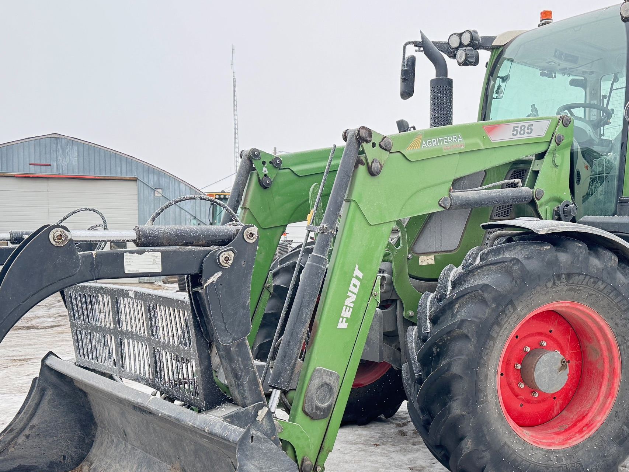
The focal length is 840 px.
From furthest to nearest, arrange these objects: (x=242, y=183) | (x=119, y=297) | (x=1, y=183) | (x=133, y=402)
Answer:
(x=1, y=183), (x=242, y=183), (x=119, y=297), (x=133, y=402)

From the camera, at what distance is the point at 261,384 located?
3.11 m

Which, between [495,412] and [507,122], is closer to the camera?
[495,412]

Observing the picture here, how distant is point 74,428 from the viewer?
13.9 ft

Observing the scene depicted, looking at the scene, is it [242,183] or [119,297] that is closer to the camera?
[119,297]

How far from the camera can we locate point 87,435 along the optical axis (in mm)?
4257

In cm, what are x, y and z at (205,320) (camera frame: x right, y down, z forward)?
(-37, 29, 289)

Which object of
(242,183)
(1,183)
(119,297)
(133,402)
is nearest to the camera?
(133,402)

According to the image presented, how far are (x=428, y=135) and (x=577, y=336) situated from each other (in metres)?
1.26

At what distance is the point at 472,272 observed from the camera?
3.72 metres

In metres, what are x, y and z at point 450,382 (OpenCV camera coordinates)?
(0.58, 0.63, 3.52)

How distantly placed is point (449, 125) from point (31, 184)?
2341cm

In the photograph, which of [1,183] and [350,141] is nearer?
[350,141]

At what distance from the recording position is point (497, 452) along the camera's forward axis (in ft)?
11.7

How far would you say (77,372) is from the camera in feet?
13.2

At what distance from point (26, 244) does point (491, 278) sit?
197 cm

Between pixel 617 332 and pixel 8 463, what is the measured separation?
118 inches

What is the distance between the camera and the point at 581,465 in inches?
147

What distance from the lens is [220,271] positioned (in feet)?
9.27

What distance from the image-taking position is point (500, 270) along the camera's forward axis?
3.69m

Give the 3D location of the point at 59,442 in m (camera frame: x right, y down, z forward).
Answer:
(-1.27, 1.03, 4.22)

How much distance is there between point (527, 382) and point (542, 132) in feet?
4.57

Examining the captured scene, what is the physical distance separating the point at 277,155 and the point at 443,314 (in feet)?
5.63
